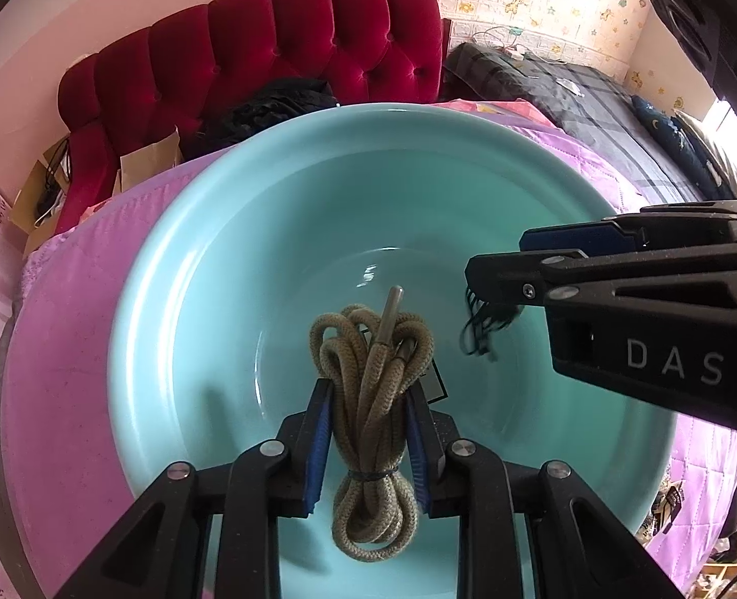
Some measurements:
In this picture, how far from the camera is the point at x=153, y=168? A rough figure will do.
approx. 679 millimeters
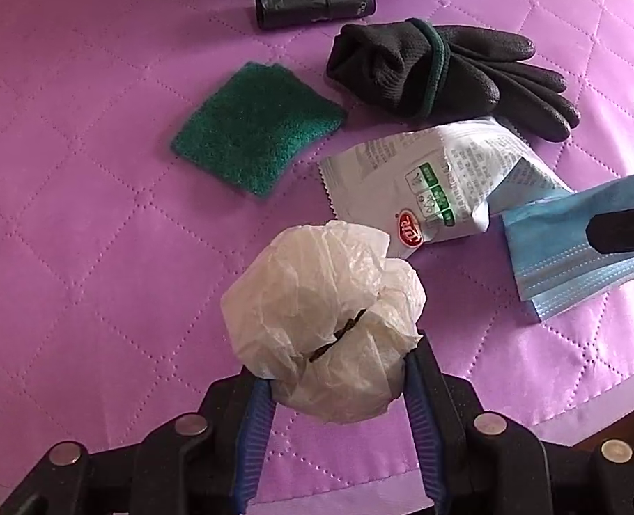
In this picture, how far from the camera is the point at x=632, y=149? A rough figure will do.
approx. 231 millimeters
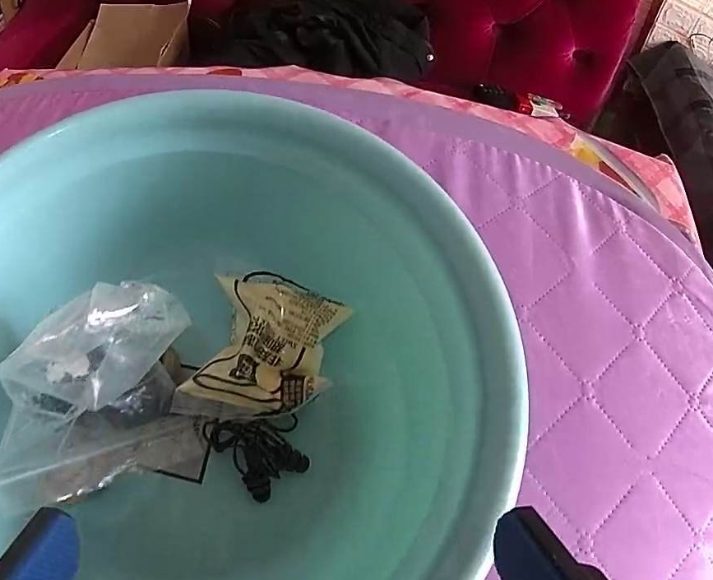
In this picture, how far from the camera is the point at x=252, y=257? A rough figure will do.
approx. 260 millimeters
